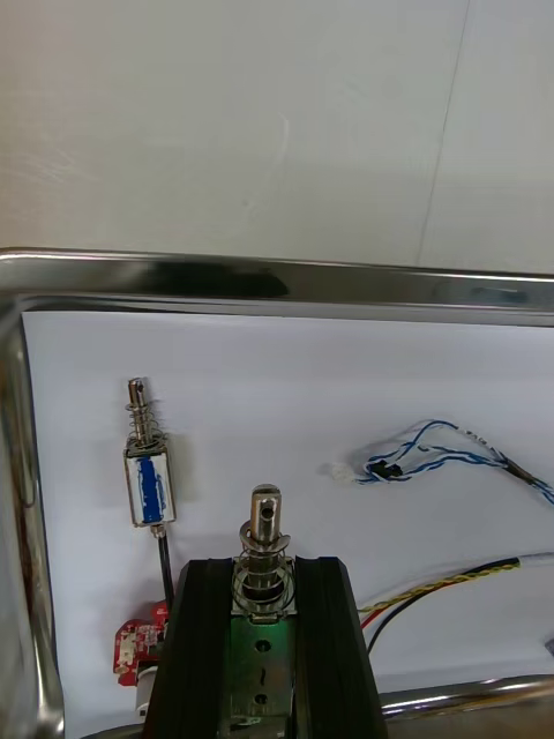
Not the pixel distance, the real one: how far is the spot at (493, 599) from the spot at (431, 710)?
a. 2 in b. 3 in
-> b.
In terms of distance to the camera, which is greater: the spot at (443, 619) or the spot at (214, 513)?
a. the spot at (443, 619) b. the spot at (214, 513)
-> a.
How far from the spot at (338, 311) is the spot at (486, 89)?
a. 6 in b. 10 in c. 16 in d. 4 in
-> d.
